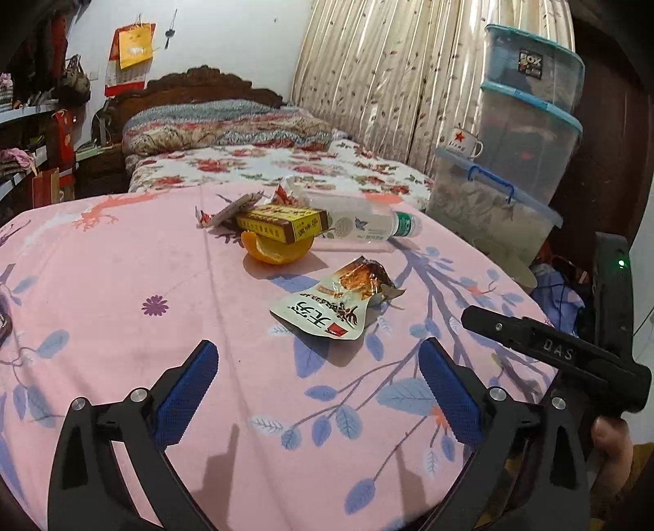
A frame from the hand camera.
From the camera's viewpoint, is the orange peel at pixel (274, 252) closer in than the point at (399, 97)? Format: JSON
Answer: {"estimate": true}
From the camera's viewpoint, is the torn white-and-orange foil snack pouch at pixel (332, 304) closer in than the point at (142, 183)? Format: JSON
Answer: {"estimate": true}
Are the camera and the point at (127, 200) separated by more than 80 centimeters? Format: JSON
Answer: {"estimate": false}
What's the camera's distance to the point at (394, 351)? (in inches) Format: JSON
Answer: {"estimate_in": 8.3}
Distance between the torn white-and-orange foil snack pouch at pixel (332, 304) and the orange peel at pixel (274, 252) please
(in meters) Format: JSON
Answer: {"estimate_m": 0.081}
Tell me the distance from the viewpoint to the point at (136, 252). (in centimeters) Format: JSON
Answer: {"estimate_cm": 24.0}
